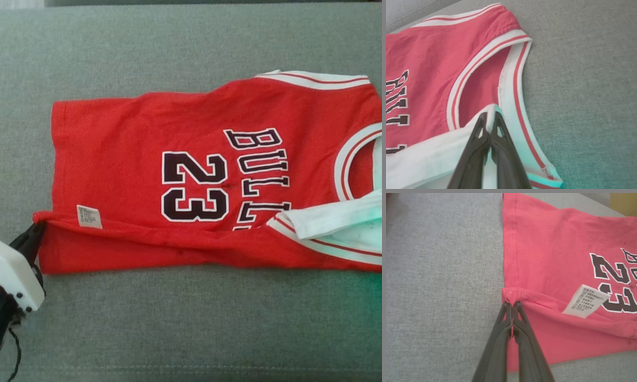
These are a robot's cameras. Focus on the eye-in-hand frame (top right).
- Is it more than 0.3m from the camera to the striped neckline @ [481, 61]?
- no
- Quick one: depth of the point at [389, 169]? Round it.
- ~0.11m
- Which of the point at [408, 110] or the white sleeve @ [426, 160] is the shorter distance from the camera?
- the white sleeve @ [426, 160]
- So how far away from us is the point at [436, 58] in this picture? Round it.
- ~0.19m
